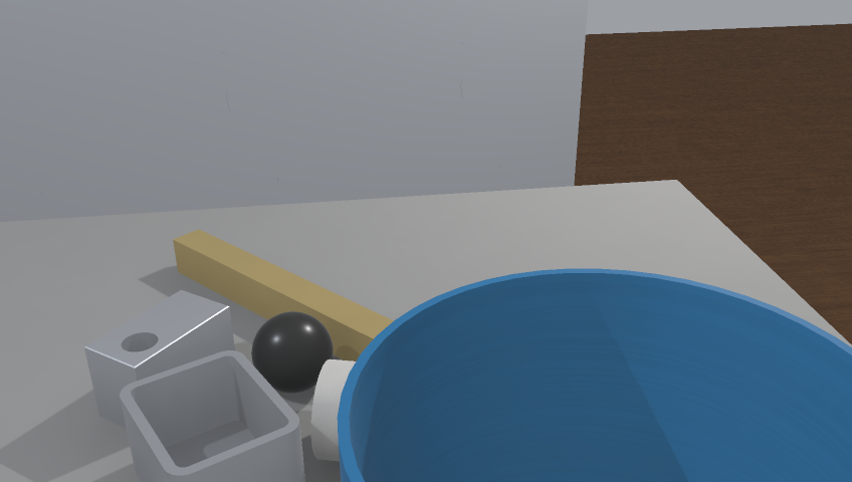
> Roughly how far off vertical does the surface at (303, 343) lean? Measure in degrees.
about 41°
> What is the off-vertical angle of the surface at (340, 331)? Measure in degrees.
about 0°
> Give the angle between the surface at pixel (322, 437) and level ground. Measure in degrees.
about 84°
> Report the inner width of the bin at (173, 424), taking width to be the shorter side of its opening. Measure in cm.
about 4.6 cm
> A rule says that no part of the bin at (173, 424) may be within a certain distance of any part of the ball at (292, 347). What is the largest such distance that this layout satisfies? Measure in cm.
about 1.5 cm
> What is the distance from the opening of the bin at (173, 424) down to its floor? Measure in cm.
about 3.6 cm
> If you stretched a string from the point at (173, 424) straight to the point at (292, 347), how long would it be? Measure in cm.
about 6.3 cm
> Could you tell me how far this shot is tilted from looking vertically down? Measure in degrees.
about 63°
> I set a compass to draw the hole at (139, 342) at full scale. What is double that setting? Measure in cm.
about 1.6 cm
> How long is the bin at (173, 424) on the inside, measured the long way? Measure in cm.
about 6.0 cm
